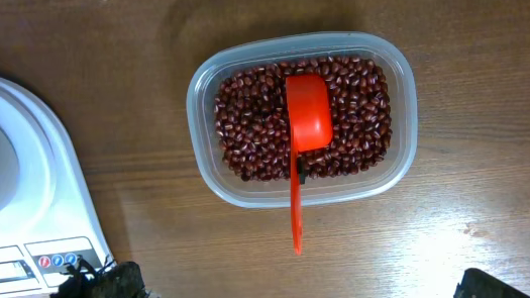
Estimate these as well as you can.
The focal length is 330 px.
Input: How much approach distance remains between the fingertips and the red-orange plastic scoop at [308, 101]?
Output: The red-orange plastic scoop at [308, 101] lies ahead of the gripper tips, along the gripper axis, by 15.7 centimetres.
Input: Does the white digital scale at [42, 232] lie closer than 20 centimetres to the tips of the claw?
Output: No
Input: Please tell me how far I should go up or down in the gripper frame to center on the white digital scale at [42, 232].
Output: The gripper's vertical error to the white digital scale at [42, 232], expressed in its own frame, is 12.2 centimetres down.
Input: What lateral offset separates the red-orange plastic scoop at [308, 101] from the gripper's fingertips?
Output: The arm's lateral step to align the jaws with the red-orange plastic scoop at [308, 101] is 0.2 centimetres to the right.
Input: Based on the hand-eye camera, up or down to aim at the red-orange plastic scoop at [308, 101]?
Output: Pointing the TCP at the red-orange plastic scoop at [308, 101] means moving it in the image up.
